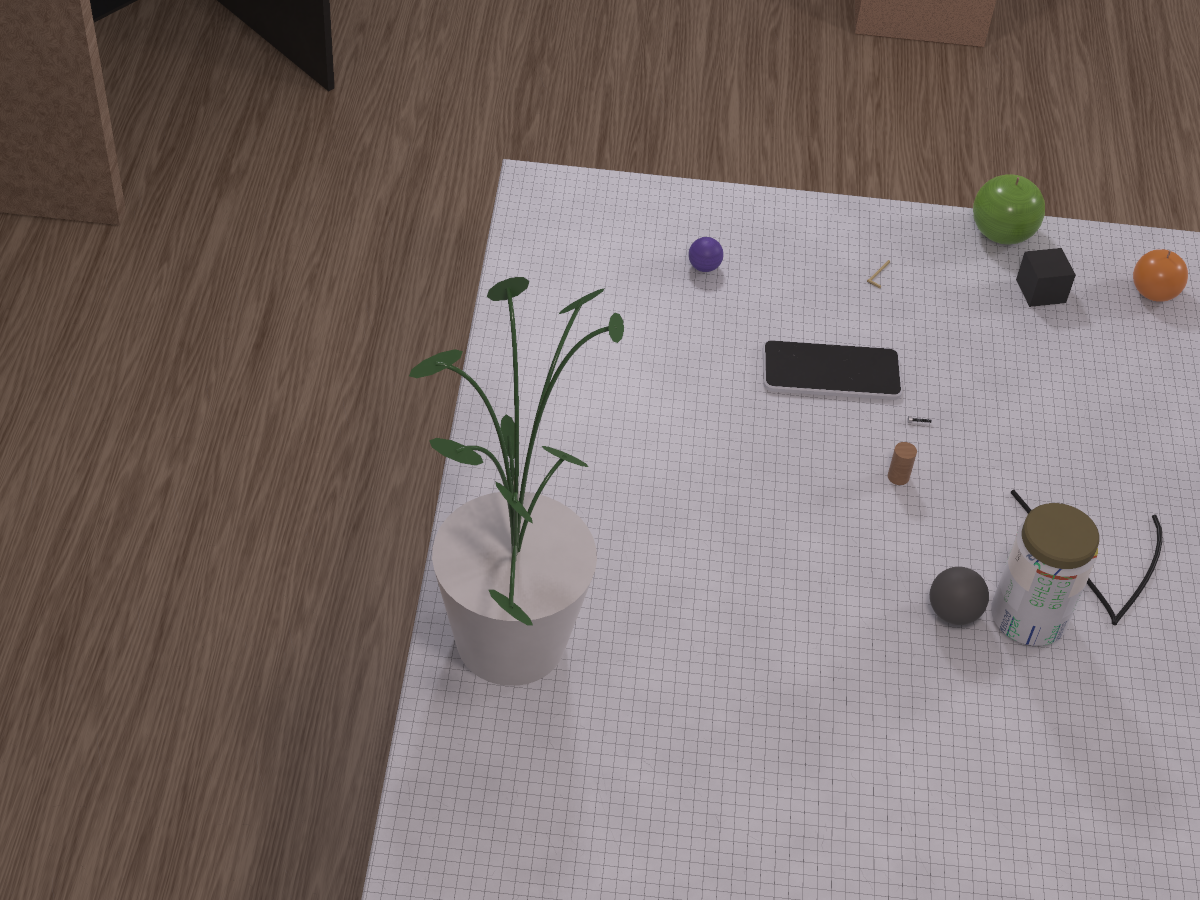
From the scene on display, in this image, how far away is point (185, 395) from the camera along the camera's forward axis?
288.9 centimetres

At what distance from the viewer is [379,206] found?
3.20 m

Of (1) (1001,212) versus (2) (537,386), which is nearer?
(2) (537,386)

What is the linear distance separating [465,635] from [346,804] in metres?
0.82

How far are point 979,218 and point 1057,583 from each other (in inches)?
22.96

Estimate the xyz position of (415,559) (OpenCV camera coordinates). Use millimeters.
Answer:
(-265, 157, 2708)

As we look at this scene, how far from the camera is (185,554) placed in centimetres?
268.9

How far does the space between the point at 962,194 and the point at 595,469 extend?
1579 mm

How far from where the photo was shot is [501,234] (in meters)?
2.17

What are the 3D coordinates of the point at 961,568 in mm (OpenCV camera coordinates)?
(348, 114, 1817)

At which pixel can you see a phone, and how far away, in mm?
(831, 370), 2044 mm

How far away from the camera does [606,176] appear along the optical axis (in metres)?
2.24

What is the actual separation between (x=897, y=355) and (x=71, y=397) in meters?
1.39

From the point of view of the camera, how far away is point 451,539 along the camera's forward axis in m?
1.70

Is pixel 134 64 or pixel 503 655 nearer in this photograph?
pixel 503 655

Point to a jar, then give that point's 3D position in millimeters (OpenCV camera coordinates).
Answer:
(1045,574), at (411, 115, 1741)

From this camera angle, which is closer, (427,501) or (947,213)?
(947,213)

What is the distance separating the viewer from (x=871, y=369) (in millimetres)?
2048

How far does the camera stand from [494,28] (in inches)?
139.40
